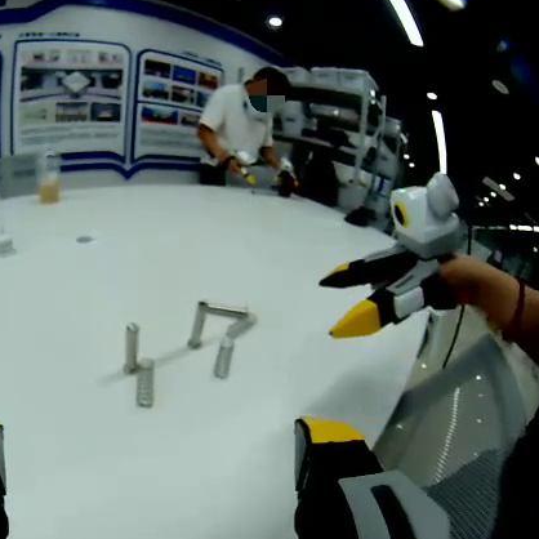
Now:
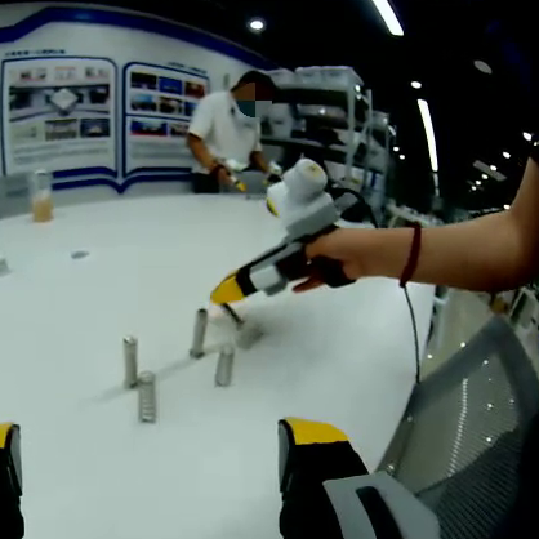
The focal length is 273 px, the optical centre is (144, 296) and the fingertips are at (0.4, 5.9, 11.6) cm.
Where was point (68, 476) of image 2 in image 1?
[66, 457]
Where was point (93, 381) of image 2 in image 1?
[93, 365]
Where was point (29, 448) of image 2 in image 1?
[25, 430]
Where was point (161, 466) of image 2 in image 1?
[157, 450]
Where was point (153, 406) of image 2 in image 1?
[151, 391]
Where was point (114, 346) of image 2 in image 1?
[115, 332]
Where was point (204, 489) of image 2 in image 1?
[197, 475]
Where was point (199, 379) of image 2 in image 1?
[197, 369]
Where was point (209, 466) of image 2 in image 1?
[203, 453]
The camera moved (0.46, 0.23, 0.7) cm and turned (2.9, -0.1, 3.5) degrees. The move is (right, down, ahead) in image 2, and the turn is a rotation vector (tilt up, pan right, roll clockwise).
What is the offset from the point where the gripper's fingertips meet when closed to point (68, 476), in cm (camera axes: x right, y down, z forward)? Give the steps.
Match in image 1: (66, 457)
Lens distortion: too large to triangulate
Depth ~ 17.3 cm
Right of the camera ~ -5.8 cm
Down from the camera ~ 14.0 cm
Offset = (right, down, depth) - fingertips = (-5.8, 14.0, 17.3) - (0.4, 5.9, 11.6) = (-6.2, 8.1, 5.7) cm
Between the fingers? no
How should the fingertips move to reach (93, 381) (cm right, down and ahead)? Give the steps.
Match in image 1: (93, 365)
Lens distortion: small
With the camera's turn undone = (93, 365) rotated by (-2.9, 0.1, -3.5) degrees = (98, 383)
Disparity in x = 98 - 93 = 5 px, too small to triangulate
Depth ~ 26.7 cm
Right of the camera ~ -5.2 cm
Down from the camera ~ 8.7 cm
Offset = (right, down, depth) - fingertips = (-5.2, 8.7, 26.7) - (0.4, 5.9, 11.6) = (-5.6, 2.8, 15.1) cm
Between the fingers? no
